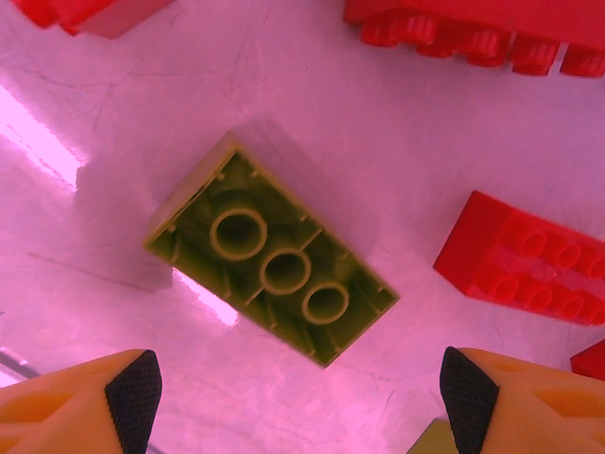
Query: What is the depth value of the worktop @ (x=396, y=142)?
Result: 11.2 cm
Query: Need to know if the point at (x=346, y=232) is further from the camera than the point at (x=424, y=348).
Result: nope
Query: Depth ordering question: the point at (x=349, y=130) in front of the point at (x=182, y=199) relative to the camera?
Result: nope
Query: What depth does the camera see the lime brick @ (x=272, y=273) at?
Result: 9.9 cm
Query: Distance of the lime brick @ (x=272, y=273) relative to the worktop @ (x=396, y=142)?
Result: 5.4 cm
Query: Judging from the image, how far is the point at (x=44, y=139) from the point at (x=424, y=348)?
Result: 14.6 cm
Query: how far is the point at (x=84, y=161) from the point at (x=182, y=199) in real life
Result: 3.2 cm
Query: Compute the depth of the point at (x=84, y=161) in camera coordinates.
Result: 9.4 cm
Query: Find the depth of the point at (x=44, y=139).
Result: 9.0 cm
